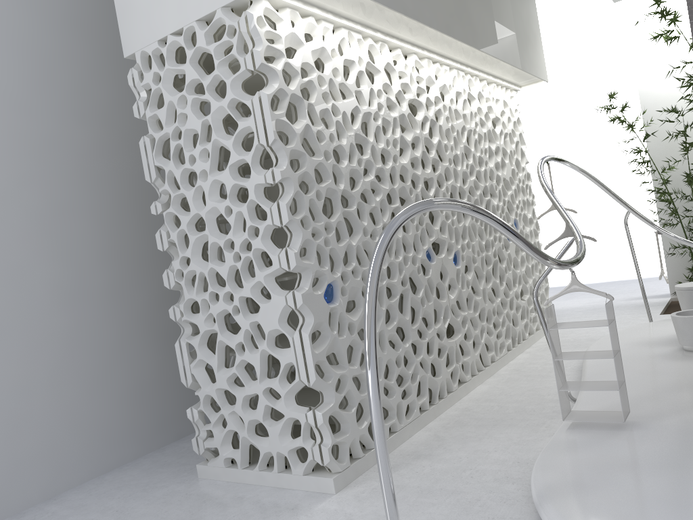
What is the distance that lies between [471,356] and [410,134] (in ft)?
6.93

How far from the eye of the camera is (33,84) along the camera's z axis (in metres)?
4.82

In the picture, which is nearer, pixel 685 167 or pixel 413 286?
pixel 413 286

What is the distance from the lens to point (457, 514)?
3.18 m

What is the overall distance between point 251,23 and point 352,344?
217 centimetres

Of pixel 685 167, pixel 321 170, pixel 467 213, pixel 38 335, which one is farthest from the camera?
pixel 685 167

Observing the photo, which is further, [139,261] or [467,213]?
[139,261]

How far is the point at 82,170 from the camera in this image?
16.7ft

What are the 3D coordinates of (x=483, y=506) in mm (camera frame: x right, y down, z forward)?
(734, 1322, 3215)

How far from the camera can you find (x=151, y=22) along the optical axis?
4.14m

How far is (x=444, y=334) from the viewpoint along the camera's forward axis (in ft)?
17.1

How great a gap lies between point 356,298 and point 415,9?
2.27 meters

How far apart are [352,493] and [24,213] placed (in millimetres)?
3236

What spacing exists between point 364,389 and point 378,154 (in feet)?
5.90

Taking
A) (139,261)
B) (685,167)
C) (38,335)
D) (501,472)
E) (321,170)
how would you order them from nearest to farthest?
(501,472)
(321,170)
(38,335)
(139,261)
(685,167)

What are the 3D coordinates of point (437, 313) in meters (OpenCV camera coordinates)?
(0.79, 0.47, 5.23)

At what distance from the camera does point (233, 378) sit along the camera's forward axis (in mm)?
4145

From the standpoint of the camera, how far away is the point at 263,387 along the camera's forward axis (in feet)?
12.9

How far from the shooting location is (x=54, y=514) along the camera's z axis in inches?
165

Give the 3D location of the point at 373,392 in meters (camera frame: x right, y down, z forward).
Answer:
(0.12, 0.59, 2.68)

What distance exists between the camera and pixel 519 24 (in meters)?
6.83

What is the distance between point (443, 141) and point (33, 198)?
360 cm
